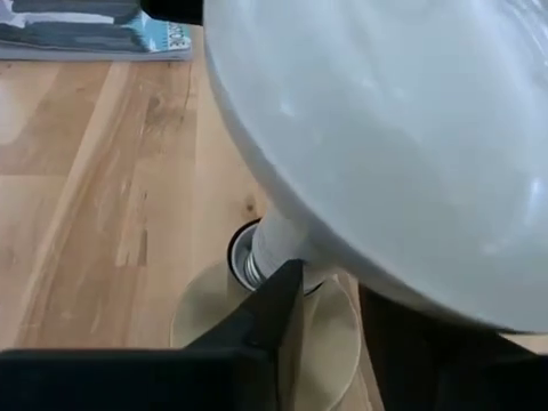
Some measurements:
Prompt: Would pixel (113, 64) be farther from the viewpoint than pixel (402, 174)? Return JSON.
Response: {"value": true}

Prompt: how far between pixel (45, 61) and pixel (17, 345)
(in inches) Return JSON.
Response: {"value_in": 11.4}

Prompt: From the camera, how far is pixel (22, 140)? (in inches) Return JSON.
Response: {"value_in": 11.0}

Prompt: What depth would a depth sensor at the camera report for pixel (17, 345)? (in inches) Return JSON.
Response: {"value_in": 7.1}

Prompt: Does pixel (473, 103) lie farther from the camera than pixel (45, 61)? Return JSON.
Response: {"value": false}

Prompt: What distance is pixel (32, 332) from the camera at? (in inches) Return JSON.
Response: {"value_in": 7.3}

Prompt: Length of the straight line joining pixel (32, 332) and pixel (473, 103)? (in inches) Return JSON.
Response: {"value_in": 8.3}

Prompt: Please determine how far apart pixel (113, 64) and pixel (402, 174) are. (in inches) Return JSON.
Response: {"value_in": 14.6}

